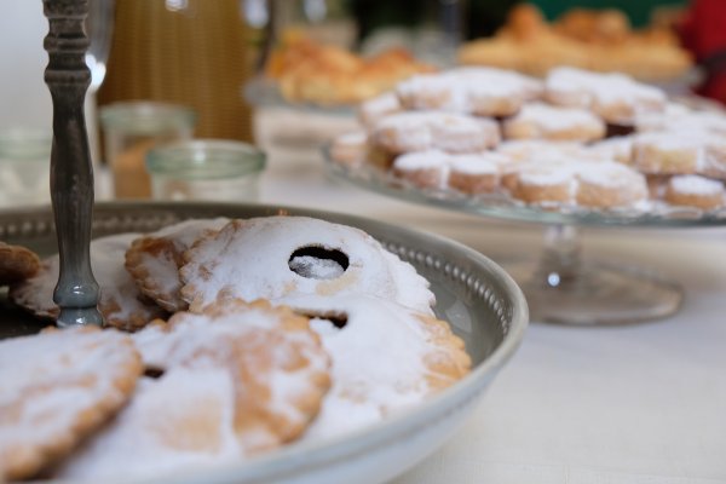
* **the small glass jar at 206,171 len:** 80 mm
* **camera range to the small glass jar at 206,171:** 1022 mm
